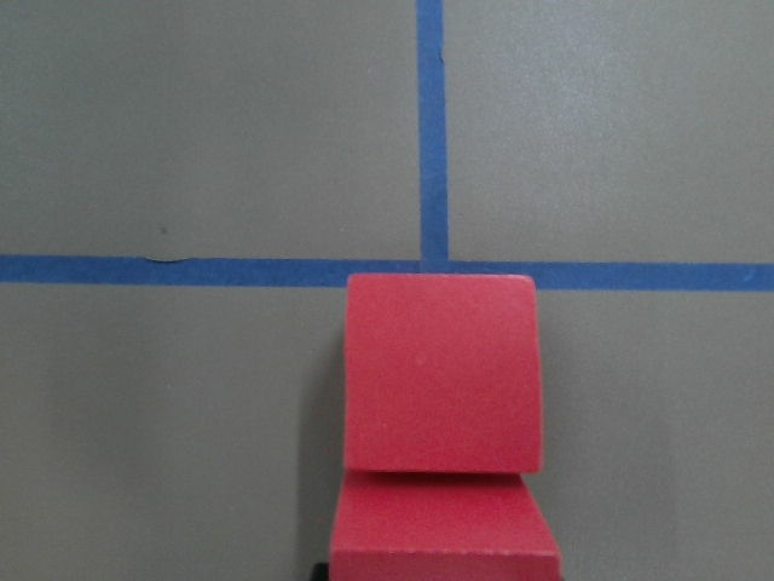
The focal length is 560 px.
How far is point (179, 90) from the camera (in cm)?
20.9
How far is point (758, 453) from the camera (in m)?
0.187
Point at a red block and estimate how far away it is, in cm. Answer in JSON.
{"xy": [444, 357], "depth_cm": 14.5}
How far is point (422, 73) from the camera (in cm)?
20.8
